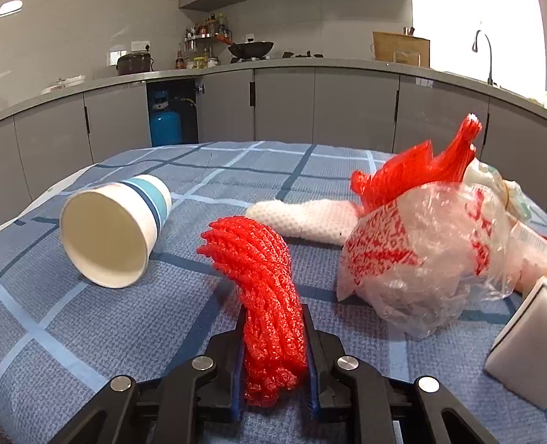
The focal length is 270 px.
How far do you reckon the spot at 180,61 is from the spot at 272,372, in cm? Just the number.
242.8
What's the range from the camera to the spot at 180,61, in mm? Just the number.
1885
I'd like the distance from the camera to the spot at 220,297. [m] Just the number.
0.155
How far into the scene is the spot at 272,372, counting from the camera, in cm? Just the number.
8.1
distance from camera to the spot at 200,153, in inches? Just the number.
18.1
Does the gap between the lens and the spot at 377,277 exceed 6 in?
Nope
